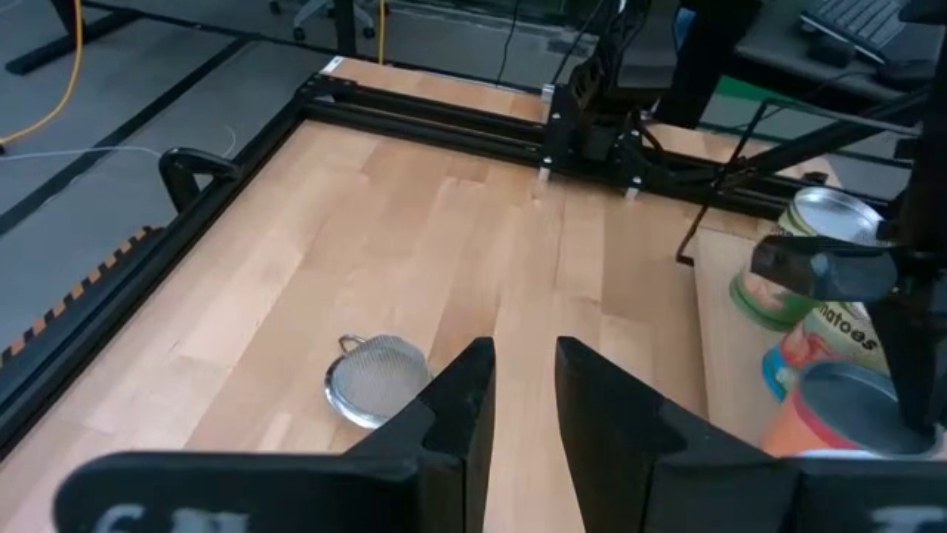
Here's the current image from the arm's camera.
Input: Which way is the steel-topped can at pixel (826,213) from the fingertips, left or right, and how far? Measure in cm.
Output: 24.7 right
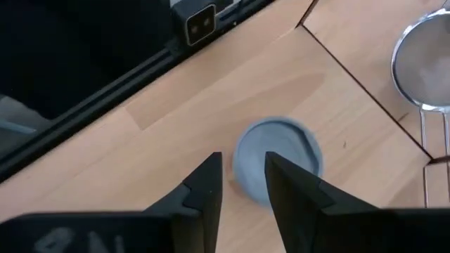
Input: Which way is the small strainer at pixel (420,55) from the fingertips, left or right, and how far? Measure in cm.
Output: 22.6 right
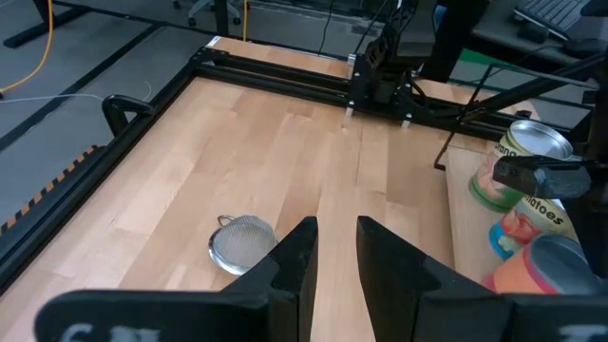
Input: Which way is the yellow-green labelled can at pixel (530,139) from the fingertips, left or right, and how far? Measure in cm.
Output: 24.5 right
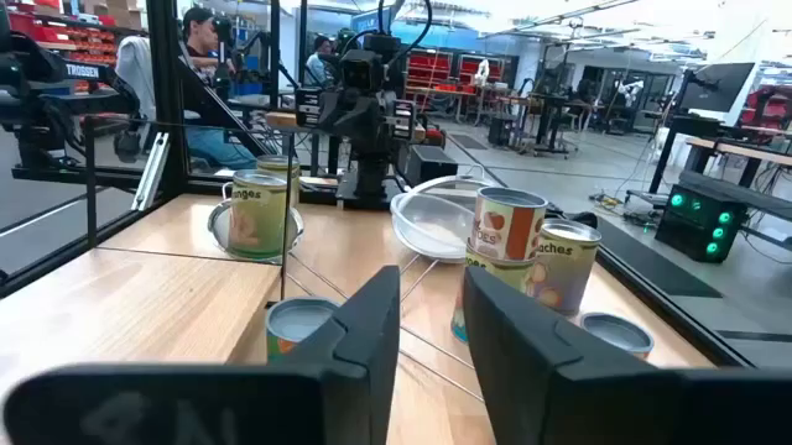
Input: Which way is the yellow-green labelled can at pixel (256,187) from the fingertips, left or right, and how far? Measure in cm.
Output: 16.7 left
